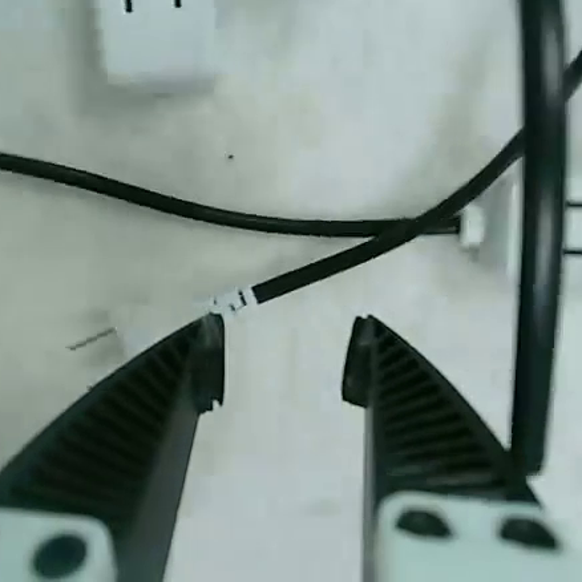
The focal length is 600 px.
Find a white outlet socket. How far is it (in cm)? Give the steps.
Position in the image: (152, 4)
Opposite edges: (96, 17), (214, 17)
Size in pixels = 214 − 96 = 118 px
True size ≈ 2.9 cm
Distance = focal length × true size ÷ size in pixels = 600 × 2.9 ÷ 118 = 14.7 cm
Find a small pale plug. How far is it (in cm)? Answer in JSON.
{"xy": [117, 335], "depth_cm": 17.4}
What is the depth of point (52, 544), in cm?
7.3
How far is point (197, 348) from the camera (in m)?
0.122
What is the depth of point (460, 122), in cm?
16.4
